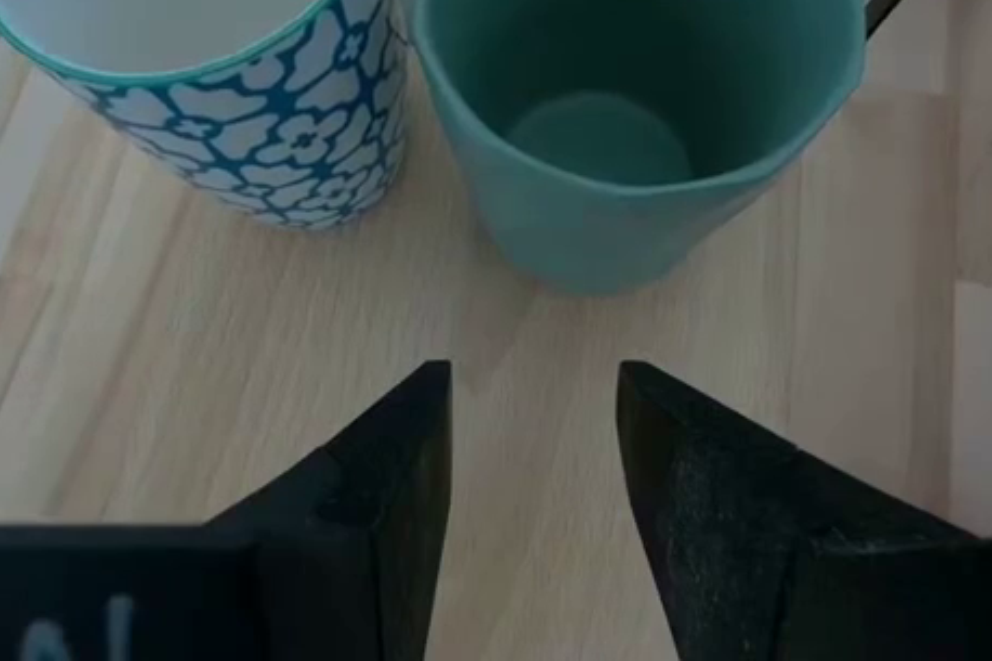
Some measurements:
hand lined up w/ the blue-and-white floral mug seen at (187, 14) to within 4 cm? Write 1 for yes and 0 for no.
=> 0
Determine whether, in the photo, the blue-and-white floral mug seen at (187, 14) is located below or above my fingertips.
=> Above.
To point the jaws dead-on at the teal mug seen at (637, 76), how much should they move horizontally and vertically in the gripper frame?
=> Right 3.9 cm, up 3.9 cm.
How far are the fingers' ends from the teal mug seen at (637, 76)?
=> 15.0 cm.
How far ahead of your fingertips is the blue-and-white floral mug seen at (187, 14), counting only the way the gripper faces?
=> 5.7 cm.
